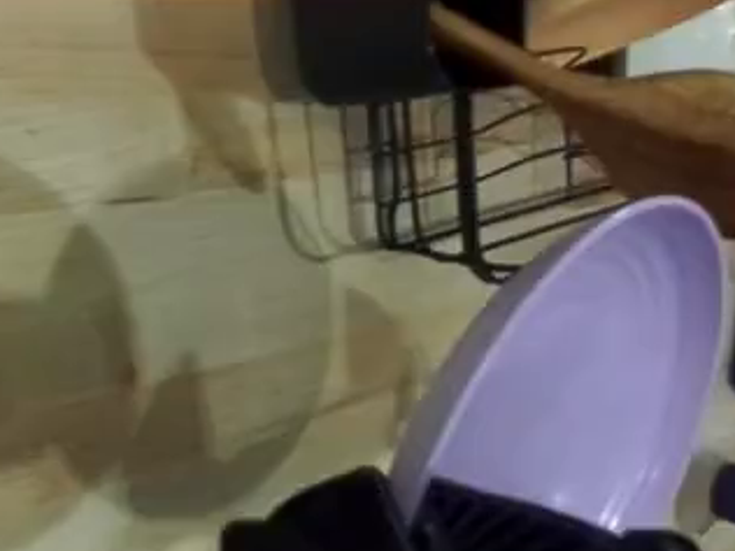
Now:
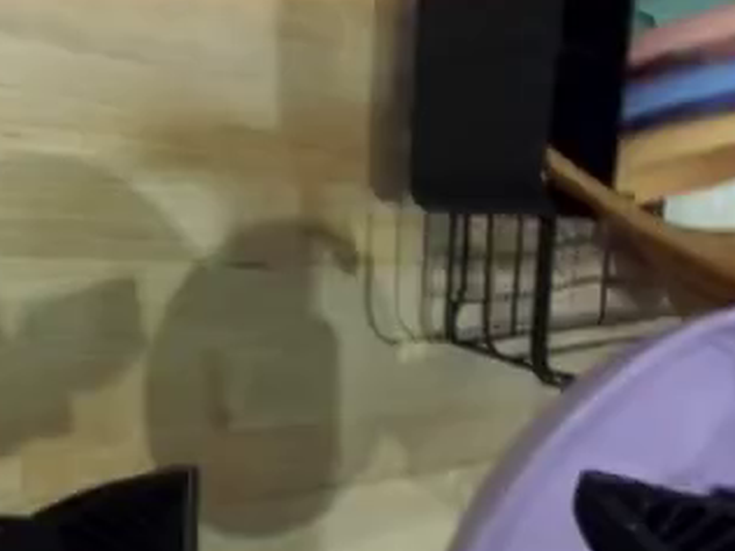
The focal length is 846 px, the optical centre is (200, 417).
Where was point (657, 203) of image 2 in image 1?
[609, 53]
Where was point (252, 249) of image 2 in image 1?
[131, 183]
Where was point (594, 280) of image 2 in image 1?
[555, 151]
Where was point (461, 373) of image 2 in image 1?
[407, 280]
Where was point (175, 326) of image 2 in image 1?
[53, 282]
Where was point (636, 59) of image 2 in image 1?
out of view
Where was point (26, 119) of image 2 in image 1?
out of view
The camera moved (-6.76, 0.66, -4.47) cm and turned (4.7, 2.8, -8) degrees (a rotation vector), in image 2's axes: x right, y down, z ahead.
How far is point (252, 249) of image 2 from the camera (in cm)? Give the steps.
Same point in image 1: (131, 183)
Lens distortion: small
Corrected for the turn = (131, 183) rotated by (-4.7, -2.8, 8) degrees = (119, 245)
Disparity in x = 119 - 252 = -133 px
Pixels from centre = 119 - 200 = -81 px
Depth = (focal length * move right - pixels from centre * move ahead) / disparity = (846 * (-6.76) - (-81) * (-4.47)) / (-133) = (-5718.96 - 362.07) / (-133) = -6081.03 / (-133) = 45.7 cm
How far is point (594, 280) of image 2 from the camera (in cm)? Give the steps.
Same point in image 1: (555, 151)
Lens distortion: small
Corrected for the turn = (555, 151) rotated by (-4.7, -2.8, 8) degrees = (528, 276)
Disparity in x = 528 - 594 = -66 px
Pixels from centre = 528 - 200 = 328 px
Depth = (focal length * move right - pixels from centre * move ahead) / disparity = (846 * (-6.76) - 328 * (-4.47)) / (-66) = (-5718.96 - (-1466.16)) / (-66) = -4252.8 / (-66) = 64.4 cm
